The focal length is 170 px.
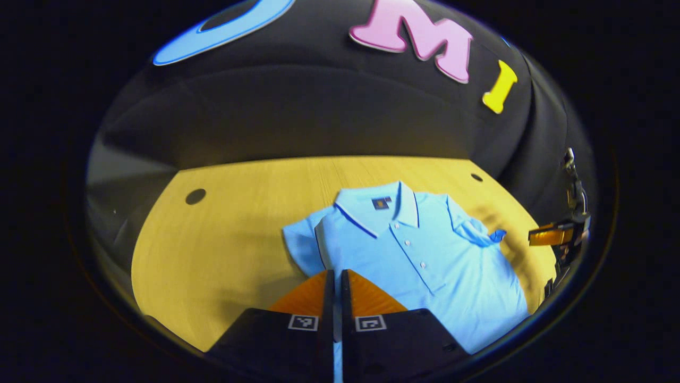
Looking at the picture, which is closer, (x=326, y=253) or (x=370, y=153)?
(x=326, y=253)

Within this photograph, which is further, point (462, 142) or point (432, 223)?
point (462, 142)

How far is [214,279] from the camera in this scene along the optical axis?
15.4 cm

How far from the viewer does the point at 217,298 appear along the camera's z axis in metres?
0.132

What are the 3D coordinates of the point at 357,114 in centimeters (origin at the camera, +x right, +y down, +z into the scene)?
(3.6, -19.0, 31.4)

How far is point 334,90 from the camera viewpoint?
9.98 inches

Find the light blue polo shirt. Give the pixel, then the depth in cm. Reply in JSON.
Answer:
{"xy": [424, 261], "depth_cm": 21.4}

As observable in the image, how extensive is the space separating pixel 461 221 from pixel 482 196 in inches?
8.43

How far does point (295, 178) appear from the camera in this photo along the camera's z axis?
0.347 metres

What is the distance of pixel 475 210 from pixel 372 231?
0.955 ft

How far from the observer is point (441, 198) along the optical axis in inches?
13.38

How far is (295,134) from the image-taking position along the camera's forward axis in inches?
13.01

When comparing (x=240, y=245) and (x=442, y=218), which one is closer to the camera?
(x=240, y=245)

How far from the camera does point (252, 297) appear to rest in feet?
0.495

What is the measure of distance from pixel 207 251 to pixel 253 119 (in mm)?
276

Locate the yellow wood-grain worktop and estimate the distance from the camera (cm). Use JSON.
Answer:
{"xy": [222, 244], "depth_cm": 20.1}

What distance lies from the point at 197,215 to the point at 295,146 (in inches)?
10.54

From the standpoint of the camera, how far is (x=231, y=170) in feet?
1.143

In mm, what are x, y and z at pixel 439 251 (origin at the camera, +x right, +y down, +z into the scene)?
(161, 103, 228)
